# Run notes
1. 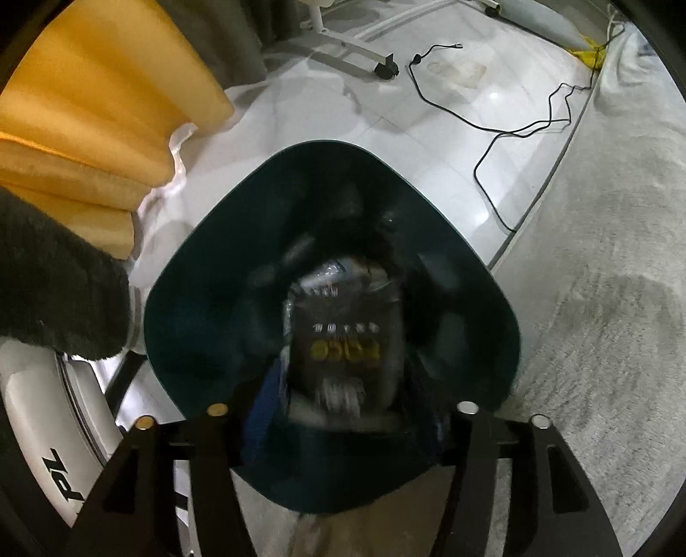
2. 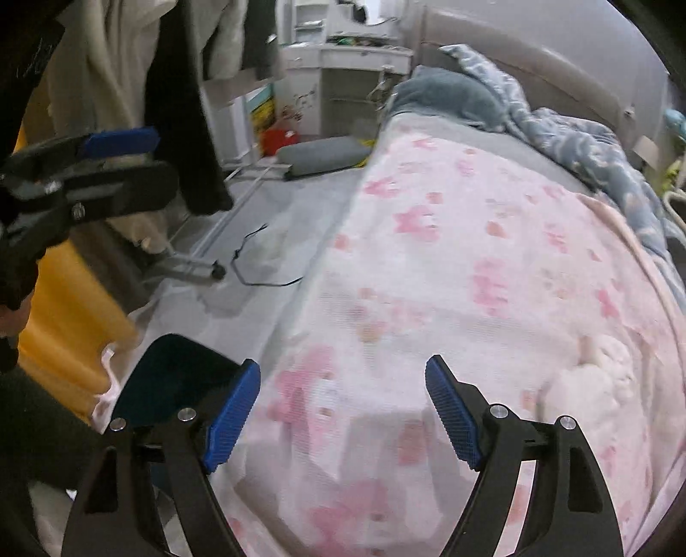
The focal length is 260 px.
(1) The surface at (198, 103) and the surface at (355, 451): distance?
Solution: Around 22.5 inches.
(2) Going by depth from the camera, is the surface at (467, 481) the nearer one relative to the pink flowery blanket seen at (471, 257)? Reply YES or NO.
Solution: YES.
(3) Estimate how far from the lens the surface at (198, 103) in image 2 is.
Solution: Around 13.8 inches.
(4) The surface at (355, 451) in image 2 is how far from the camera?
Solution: Around 5.0 inches.
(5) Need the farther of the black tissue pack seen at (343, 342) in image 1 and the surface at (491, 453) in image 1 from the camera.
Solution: The black tissue pack seen at (343, 342) in image 1.
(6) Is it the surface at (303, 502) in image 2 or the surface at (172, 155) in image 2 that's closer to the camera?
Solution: The surface at (303, 502) in image 2.
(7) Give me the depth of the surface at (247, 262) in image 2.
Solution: Around 32.8 inches.
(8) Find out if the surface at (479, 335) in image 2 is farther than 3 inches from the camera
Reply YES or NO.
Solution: YES.
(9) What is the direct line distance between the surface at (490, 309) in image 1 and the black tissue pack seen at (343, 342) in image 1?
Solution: Around 3.9 inches.
